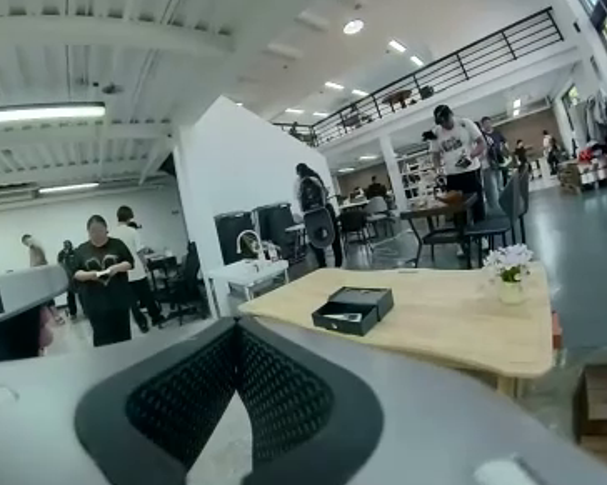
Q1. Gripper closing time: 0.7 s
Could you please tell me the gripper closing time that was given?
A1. 0.7 s

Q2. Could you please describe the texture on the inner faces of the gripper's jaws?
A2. The inner faces have a repeating grid of small raised or dimpled shapes.

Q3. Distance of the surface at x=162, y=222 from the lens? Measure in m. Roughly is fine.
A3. The camera's distance to the surface at x=162, y=222 comes out to 5.1 meters.

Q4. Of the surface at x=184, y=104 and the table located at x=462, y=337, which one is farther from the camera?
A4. Comparing the surface at x=184, y=104 and the table located at x=462, y=337, the more distant object is the surface at x=184, y=104.

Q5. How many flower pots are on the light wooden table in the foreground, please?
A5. One flower pot.

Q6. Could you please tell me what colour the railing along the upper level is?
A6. The railing along the upper level is black.

